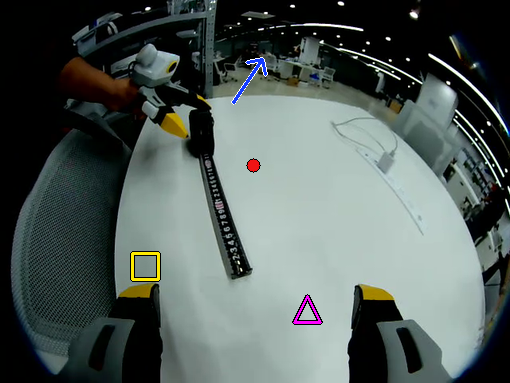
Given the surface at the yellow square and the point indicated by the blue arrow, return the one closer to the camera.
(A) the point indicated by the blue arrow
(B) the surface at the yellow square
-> (B)
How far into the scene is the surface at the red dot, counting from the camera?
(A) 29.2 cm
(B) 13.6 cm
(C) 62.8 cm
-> (A)
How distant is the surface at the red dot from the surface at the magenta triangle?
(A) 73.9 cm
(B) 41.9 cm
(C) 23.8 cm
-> (C)
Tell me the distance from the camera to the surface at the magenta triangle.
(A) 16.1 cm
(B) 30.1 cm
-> (A)
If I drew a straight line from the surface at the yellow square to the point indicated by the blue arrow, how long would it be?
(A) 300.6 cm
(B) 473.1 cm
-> (B)
